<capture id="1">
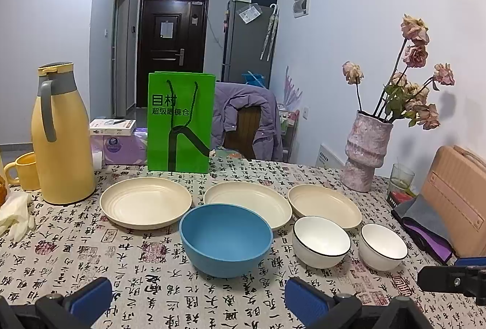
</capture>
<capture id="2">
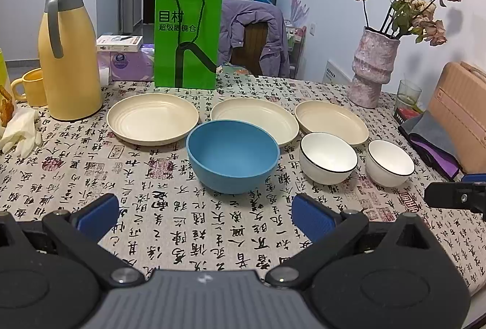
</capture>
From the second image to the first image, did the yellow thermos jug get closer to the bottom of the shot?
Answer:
yes
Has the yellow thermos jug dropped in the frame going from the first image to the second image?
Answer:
no
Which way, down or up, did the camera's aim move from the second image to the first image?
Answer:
up
